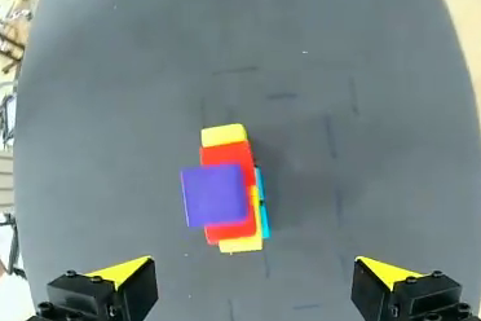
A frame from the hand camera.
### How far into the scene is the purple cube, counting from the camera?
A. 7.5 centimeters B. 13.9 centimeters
B

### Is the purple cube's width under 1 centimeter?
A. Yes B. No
B

